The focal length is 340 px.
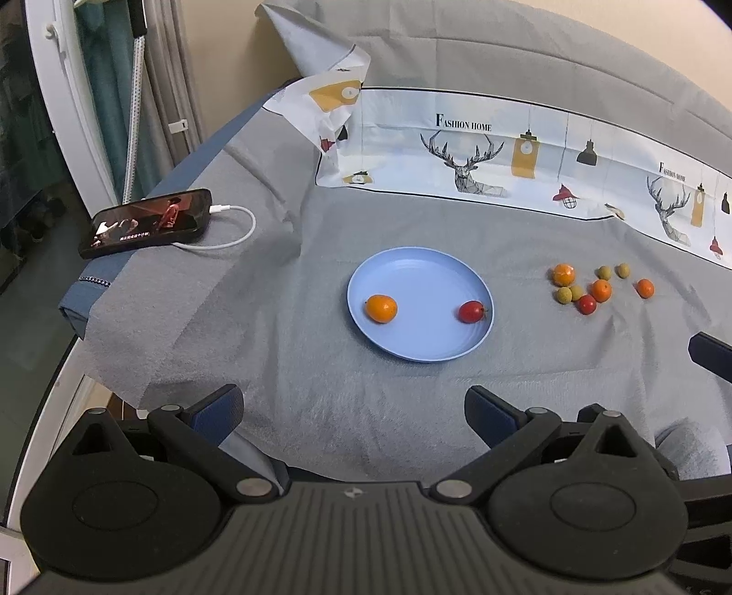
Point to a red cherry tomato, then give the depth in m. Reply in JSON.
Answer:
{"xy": [471, 311], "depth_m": 0.407}

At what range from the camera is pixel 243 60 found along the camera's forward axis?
2.352 ft

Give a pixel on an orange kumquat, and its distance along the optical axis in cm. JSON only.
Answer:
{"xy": [381, 308], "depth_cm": 40.4}

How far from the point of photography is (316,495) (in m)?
0.05

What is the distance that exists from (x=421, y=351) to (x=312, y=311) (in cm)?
14.6

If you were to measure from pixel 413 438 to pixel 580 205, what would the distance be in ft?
2.02

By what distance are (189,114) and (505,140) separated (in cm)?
84.9

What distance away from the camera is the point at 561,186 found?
25.01 inches

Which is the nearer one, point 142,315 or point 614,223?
point 142,315

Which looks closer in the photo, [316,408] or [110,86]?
[316,408]

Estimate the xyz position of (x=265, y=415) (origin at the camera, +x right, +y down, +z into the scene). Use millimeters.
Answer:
(-90, 107, 313)

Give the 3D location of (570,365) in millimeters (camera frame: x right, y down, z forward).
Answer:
(276, 78, 374)

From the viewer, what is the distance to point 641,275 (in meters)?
0.48

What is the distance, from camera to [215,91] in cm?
79.8

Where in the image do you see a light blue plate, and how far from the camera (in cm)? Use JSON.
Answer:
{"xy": [426, 275], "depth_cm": 46.7}

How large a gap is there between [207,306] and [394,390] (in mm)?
213

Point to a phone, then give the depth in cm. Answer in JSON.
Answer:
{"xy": [147, 223], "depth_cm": 29.2}

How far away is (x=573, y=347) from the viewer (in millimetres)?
393

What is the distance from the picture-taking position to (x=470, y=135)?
635mm

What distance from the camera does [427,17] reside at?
48.8cm
